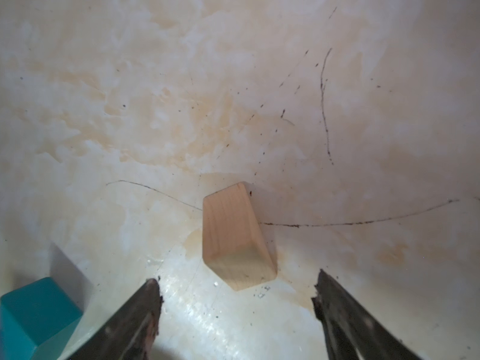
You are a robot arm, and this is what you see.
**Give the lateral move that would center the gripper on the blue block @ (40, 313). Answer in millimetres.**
left 133

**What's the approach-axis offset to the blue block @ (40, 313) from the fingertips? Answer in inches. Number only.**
0.7

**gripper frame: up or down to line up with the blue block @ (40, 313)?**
down

